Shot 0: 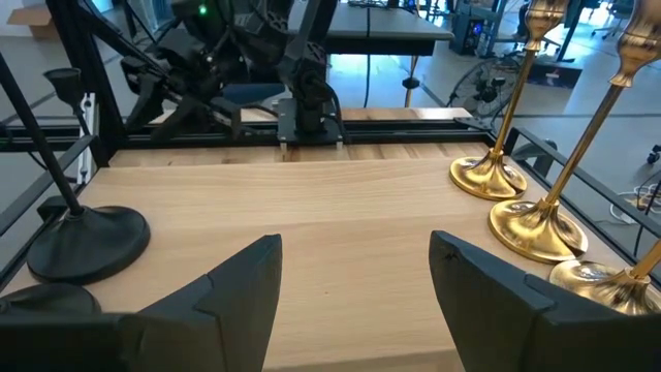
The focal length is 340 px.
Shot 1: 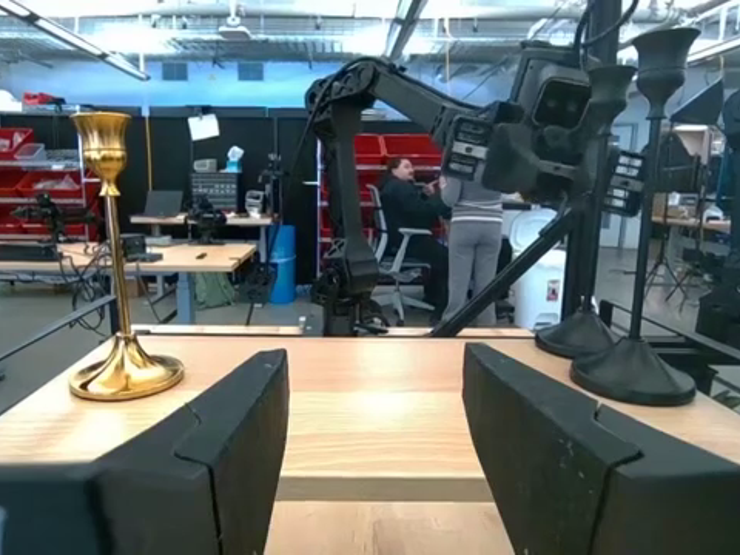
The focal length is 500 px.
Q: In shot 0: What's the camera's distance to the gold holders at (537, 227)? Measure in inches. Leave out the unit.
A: 9.6
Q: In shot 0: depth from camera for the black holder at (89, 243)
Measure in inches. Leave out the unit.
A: 8.2
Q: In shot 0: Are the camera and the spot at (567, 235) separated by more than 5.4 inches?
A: Yes
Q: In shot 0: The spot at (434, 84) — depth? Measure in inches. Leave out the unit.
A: 139.9
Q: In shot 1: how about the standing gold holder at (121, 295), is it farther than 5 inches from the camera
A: Yes
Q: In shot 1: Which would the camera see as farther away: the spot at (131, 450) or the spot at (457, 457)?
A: spot at (457, 457)
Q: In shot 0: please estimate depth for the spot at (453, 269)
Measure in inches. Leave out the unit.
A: 3.6
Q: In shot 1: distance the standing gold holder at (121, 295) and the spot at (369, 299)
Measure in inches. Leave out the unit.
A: 21.0
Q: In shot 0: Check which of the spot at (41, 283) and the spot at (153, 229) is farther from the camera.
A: spot at (153, 229)
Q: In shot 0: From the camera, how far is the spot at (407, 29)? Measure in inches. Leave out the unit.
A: 37.0
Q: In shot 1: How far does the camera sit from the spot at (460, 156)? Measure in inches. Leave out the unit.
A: 19.0
